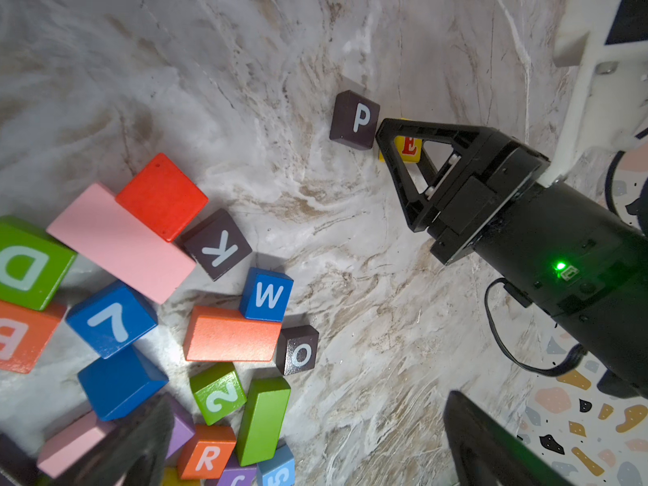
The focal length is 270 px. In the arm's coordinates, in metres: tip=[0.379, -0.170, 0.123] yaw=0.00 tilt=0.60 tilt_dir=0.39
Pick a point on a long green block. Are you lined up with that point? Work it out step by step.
Long green block: pixel (271, 390)
Going straight down, the gripper lands at: (222, 296)
Offset right in the picture ≈ 0.027 m
Offset up in the picture ≈ -0.073 m
Picture right, in the arm's axes = (cos(yaw), sin(yaw)) = (cos(0.00), sin(0.00)) = (1.000, 0.000)
Picture up, in the arm's axes = (-sin(yaw), cos(yaw)) = (0.000, 1.000)
Move = offset right × picture right + offset up × picture up = 0.027 × (1.000, 0.000) + (-0.073) × (0.000, 1.000) = (0.027, -0.073) m
New position = tip + move = (0.379, -0.170) + (0.027, -0.073) = (0.406, -0.243) m
Length of the move = √(0.027² + (-0.073)²) = 0.078 m
Lined up (within 0.02 m)? 0.078 ≥ 0.02, so no
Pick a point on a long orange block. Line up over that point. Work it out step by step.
Long orange block: pixel (222, 336)
Going straight down, the gripper lands at: (222, 296)
Offset right in the picture ≈ -0.005 m
Offset up in the picture ≈ -0.020 m
Picture right, in the arm's axes = (cos(yaw), sin(yaw)) = (cos(0.00), sin(0.00)) = (1.000, 0.000)
Picture up, in the arm's axes = (-sin(yaw), cos(yaw)) = (0.000, 1.000)
Move = offset right × picture right + offset up × picture up = -0.005 × (1.000, 0.000) + (-0.020) × (0.000, 1.000) = (-0.005, -0.020) m
New position = tip + move = (0.379, -0.170) + (-0.005, -0.020) = (0.374, -0.190) m
Length of the move = √((-0.005)² + (-0.020)²) = 0.021 m
Lined up to begin with (within 0.02 m)? 0.021 ≥ 0.02, so no
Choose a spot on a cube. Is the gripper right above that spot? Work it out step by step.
Cube: pixel (217, 389)
Going straight down, the gripper lands at: (222, 296)
Offset right in the picture ≈ -0.011 m
Offset up in the picture ≈ -0.054 m
Picture right, in the arm's axes = (cos(yaw), sin(yaw)) = (cos(0.00), sin(0.00)) = (1.000, 0.000)
Picture up, in the arm's axes = (-sin(yaw), cos(yaw)) = (0.000, 1.000)
Move = offset right × picture right + offset up × picture up = -0.011 × (1.000, 0.000) + (-0.054) × (0.000, 1.000) = (-0.011, -0.054) m
New position = tip + move = (0.379, -0.170) + (-0.011, -0.054) = (0.368, -0.224) m
Length of the move = √((-0.011)² + (-0.054)²) = 0.055 m
Lined up (within 0.02 m)? 0.055 ≥ 0.02, so no
